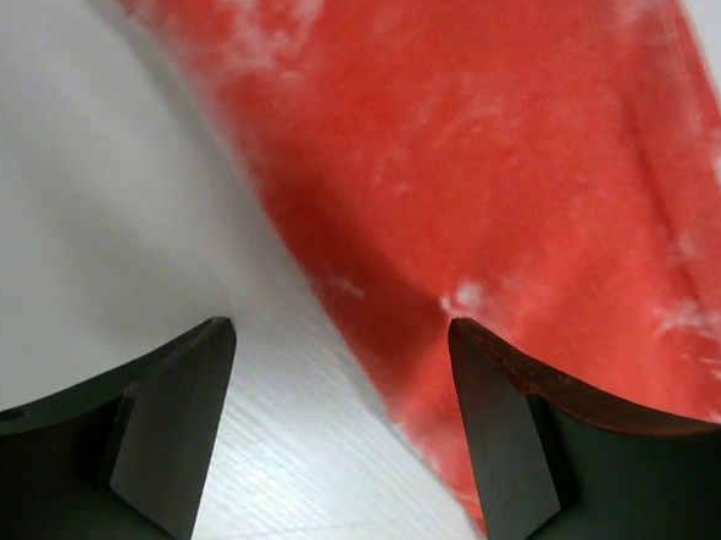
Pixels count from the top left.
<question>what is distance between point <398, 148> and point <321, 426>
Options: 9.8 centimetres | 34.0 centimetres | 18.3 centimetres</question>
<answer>9.8 centimetres</answer>
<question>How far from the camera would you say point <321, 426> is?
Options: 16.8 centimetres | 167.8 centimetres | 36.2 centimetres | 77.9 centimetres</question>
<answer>16.8 centimetres</answer>
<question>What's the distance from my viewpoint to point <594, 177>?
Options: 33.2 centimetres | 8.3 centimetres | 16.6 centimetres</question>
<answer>16.6 centimetres</answer>
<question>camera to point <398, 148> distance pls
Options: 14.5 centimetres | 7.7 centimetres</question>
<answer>14.5 centimetres</answer>
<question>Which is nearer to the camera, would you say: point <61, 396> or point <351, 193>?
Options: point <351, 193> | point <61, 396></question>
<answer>point <61, 396></answer>
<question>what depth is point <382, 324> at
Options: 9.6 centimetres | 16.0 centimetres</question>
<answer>16.0 centimetres</answer>
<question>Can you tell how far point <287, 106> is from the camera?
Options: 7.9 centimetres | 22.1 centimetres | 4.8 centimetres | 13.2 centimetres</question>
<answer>13.2 centimetres</answer>
